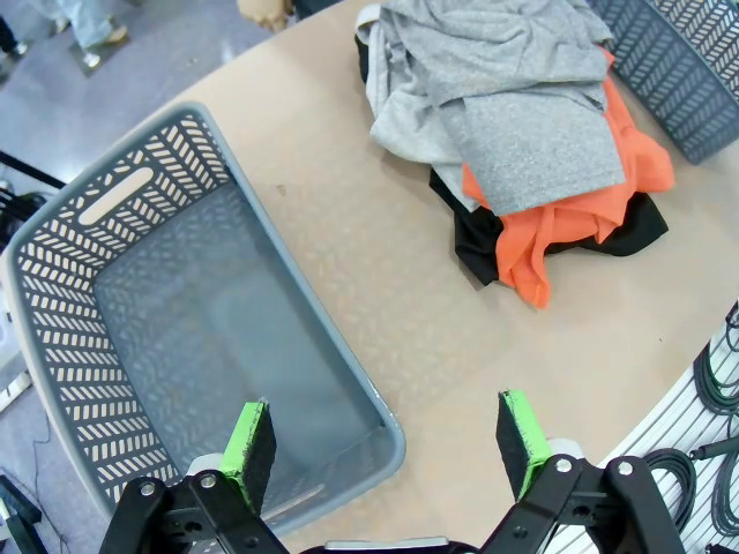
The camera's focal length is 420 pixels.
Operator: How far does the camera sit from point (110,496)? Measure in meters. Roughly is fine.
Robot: 0.24 metres
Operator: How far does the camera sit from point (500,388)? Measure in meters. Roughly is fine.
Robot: 0.36 metres
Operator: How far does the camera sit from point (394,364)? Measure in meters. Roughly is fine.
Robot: 0.37 metres
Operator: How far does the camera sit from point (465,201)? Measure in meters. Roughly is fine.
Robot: 0.36 metres
